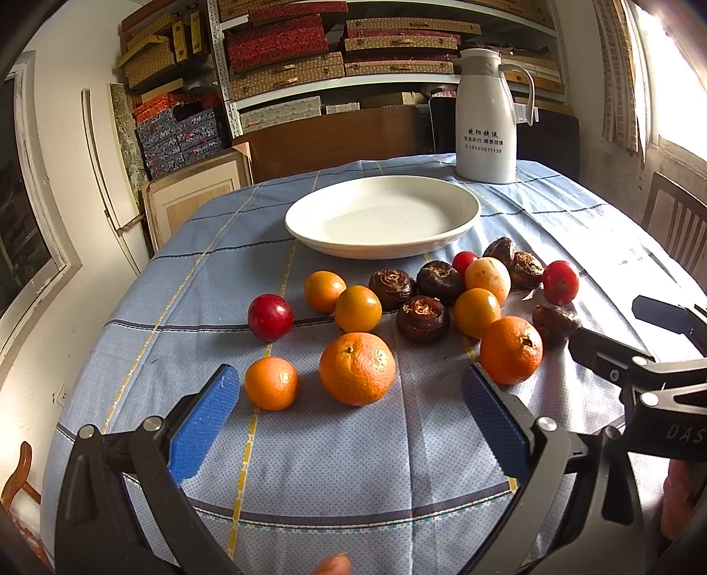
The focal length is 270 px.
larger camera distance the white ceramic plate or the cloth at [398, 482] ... white ceramic plate
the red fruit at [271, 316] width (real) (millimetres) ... 39
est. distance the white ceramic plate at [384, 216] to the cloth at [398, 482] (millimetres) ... 327
